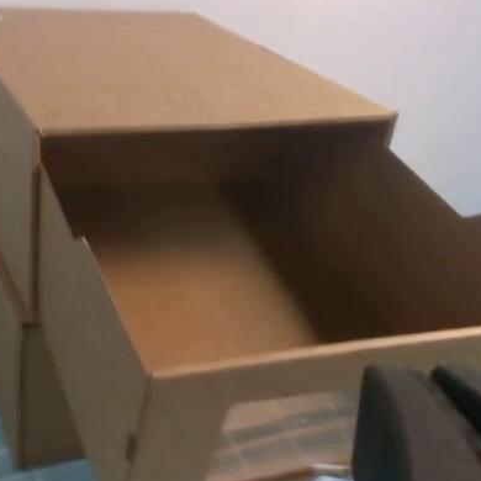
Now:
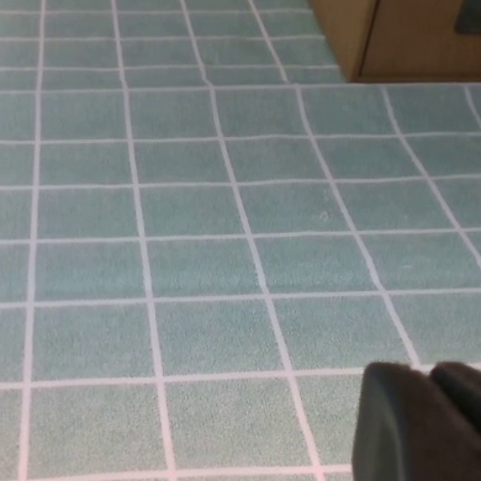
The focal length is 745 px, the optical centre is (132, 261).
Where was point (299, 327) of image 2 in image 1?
out of view
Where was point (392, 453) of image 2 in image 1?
on the gripper
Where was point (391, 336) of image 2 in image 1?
out of view
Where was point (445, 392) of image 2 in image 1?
on the gripper
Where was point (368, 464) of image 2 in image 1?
on the gripper
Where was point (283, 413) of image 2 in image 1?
out of view
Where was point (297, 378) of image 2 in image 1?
out of view
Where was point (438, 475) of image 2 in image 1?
on the gripper
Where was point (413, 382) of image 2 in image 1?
on the gripper
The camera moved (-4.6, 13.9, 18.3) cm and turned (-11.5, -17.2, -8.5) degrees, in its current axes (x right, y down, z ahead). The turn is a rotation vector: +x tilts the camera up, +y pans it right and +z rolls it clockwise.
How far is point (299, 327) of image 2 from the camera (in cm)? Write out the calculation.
Same point in image 1: out of view, so can't triangulate
Depth ≈ 27.2 cm
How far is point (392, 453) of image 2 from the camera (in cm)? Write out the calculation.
Same point in image 1: it moves with the camera, so can't triangulate
Depth ≈ 9.6 cm
